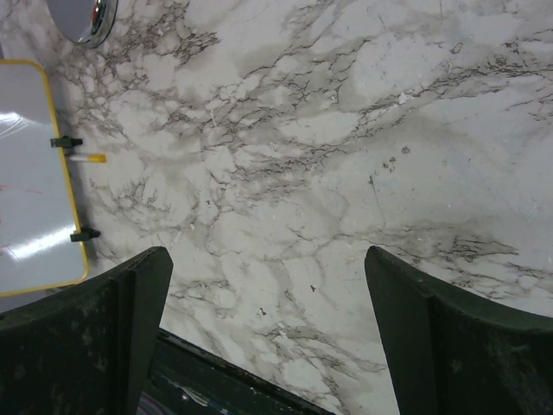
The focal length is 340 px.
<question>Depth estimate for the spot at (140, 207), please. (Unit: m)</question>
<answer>The depth is 0.471 m.</answer>
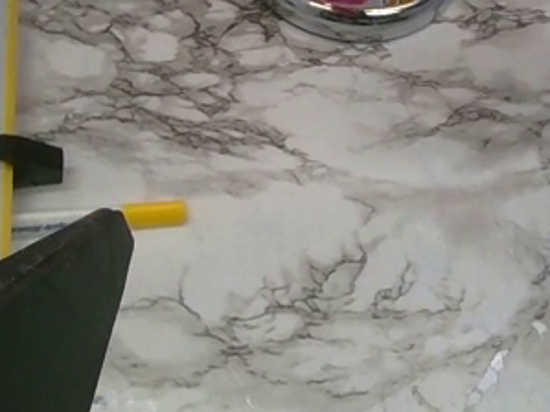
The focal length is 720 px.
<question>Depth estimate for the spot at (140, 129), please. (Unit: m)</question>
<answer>The depth is 0.401 m.</answer>
